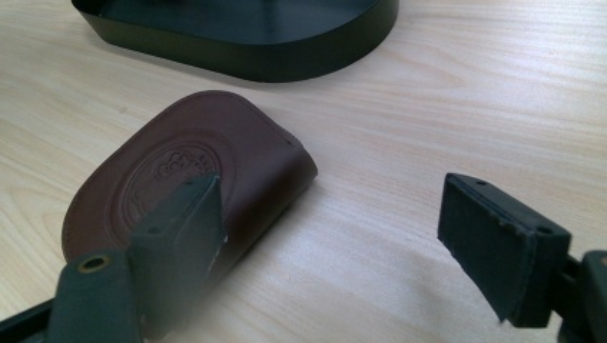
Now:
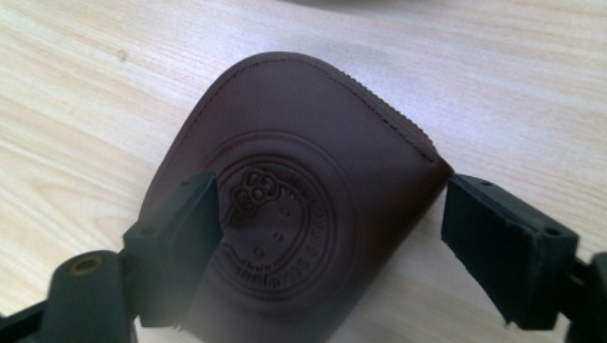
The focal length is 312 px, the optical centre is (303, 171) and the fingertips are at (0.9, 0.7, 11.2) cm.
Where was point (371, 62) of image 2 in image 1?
[282, 117]
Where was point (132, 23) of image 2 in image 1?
[137, 94]
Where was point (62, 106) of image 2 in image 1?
[64, 137]
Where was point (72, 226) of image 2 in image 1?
[21, 220]
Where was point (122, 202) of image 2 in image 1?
[69, 199]
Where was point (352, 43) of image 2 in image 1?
[272, 107]
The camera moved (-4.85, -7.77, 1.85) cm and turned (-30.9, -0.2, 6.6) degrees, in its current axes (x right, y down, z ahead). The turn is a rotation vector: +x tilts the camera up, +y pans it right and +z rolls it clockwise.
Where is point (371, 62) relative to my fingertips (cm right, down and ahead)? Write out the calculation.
Same point in image 1: (282, 117)
Lens distortion: small
With the camera's turn undone = (282, 117) rotated by (30.9, 0.2, -6.6) degrees = (257, -93)
Shift in y = -93 - 62 = -155 px
Pixels from centre = -93 - 171 = -264 px
Depth = (focal length * move down - pixels from centre * move ahead) / shift = (312 * (-7.77) - (-264) * 1.85) / (-155) = (-2424.24 - (-488.4)) / (-155) = -1935.84 / (-155) = 12.5 cm
Right of the camera = (x - centre x) * depth / focal length = (371 - 303) * 12.5 / 312 = 2.7 cm
Down from the camera = (y - centre y) * depth / focal length = (62 - 171) * 12.5 / 312 = -4.4 cm
Offset = (right, down, depth) - fingertips = (2.7, -4.4, 12.5) - (0.9, 0.7, 11.2) = (1.8, -5.1, 1.3) cm
Would closing now pinch that exact spot? no
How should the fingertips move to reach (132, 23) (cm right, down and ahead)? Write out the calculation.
Same point in image 1: (137, 94)
Lens distortion: small
With the camera's turn undone = (137, 94) rotated by (30.9, 0.2, -6.6) degrees = (60, -106)
Shift in y = -106 - 23 = -129 px
Pixels from centre = -106 - 171 = -277 px
Depth = (focal length * move down - pixels from centre * move ahead) / shift = (312 * (-7.77) - (-277) * 1.85) / (-129) = (-2424.24 - (-512.45)) / (-129) = -1911.79 / (-129) = 14.8 cm
Right of the camera = (x - centre x) * depth / focal length = (132 - 303) * 14.8 / 312 = -8.1 cm
Down from the camera = (y - centre y) * depth / focal length = (23 - 171) * 14.8 / 312 = -7.0 cm
Offset = (right, down, depth) - fingertips = (-8.1, -7.0, 14.8) - (0.9, 0.7, 11.2) = (-9.0, -7.7, 3.6) cm
Would closing now pinch that exact spot? no
